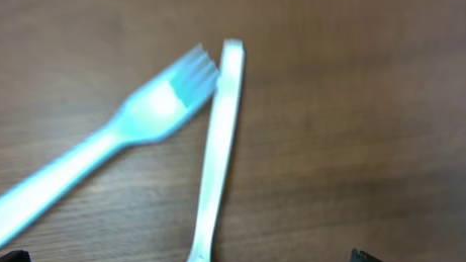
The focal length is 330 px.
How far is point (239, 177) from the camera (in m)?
0.156
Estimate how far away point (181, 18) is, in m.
0.171
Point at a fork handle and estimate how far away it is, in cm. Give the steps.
Position in the image: (13, 210)
Edge pixels: (32, 174), (54, 202)
Size in the image = √((54 - 32)² + (202 - 174)²) = 36 px
Real size ≈ 1.9 cm
Distance from the camera = focal length × real size / size in the image = 330 × 1.9 / 36 = 17.4 cm
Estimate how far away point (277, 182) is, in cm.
15.2
